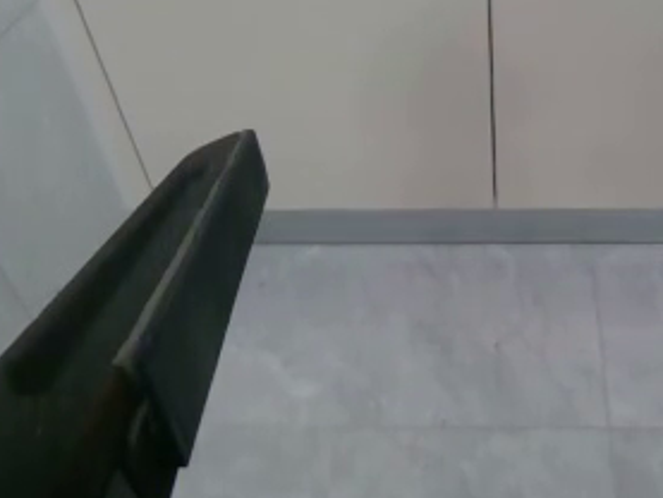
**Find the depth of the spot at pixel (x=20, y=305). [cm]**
80.6 cm.

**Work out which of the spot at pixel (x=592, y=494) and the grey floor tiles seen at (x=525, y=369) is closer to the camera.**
The spot at pixel (x=592, y=494).

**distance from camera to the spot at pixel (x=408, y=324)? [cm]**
97.0 cm.

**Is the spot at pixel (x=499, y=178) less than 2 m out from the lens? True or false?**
True.

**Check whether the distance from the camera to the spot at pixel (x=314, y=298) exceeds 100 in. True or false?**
False.

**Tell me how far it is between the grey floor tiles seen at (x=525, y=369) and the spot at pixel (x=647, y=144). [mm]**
298 mm.

